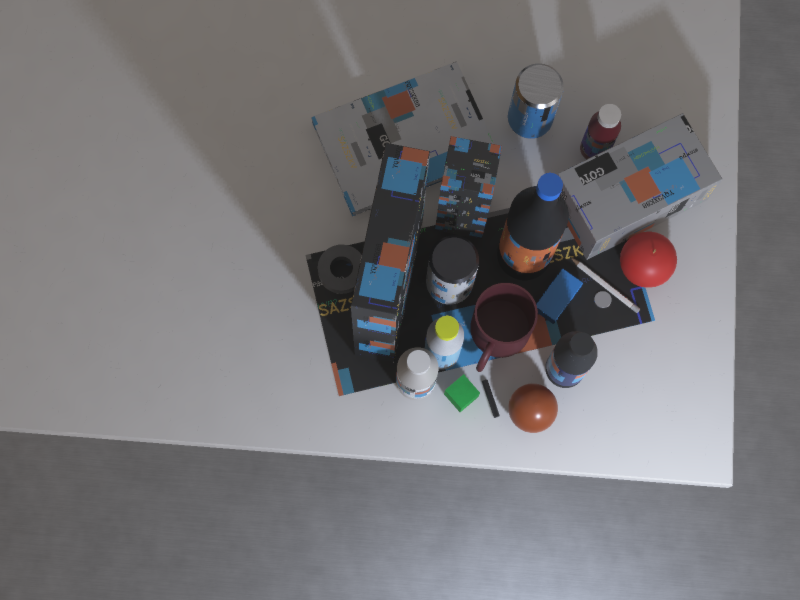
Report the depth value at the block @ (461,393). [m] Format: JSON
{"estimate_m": 1.82}
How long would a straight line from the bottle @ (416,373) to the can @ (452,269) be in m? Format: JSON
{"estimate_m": 0.15}
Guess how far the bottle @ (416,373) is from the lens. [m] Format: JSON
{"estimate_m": 1.73}
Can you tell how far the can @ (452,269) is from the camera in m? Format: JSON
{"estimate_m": 1.77}
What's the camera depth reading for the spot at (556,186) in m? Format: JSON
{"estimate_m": 1.61}
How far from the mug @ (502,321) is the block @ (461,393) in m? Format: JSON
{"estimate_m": 0.13}
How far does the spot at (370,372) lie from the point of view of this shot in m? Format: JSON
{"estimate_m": 1.85}
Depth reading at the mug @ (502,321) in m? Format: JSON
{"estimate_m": 1.87}
